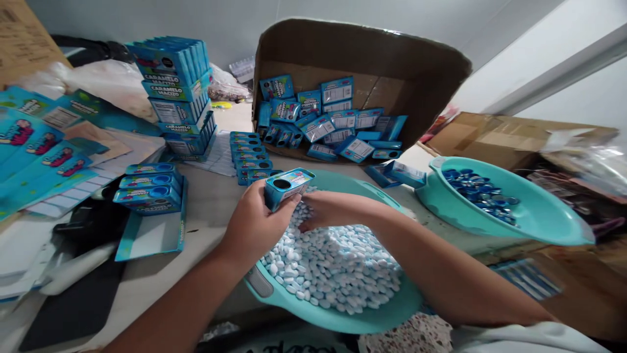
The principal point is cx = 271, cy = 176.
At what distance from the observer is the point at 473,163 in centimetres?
48.4

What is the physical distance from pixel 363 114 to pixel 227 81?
1.955 feet

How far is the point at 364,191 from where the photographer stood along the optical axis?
0.347 meters

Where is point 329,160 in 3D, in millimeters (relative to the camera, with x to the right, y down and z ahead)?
(186, -68, 496)

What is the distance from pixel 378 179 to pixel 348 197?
343 mm

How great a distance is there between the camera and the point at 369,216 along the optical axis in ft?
0.661

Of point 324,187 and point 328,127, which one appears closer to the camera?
point 324,187

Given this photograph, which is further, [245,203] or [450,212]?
[450,212]

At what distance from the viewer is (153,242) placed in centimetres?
29.6

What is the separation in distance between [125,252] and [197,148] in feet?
1.036

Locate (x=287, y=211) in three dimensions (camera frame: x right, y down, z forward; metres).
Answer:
(0.022, 0.057, 0.198)

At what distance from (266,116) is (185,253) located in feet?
1.516

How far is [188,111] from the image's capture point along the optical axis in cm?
34.1

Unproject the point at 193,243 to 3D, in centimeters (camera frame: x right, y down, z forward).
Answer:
(-15.1, 17.1, 30.3)

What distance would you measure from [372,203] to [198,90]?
0.442 meters

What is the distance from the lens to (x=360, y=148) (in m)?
0.481

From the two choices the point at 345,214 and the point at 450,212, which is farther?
the point at 450,212

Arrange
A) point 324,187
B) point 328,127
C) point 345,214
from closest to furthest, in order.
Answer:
1. point 345,214
2. point 324,187
3. point 328,127

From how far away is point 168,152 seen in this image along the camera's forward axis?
41.8 cm

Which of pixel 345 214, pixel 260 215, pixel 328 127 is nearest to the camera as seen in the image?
pixel 260 215

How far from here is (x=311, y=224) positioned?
260 millimetres

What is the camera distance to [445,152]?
3.805ft

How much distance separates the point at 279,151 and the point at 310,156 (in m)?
0.102
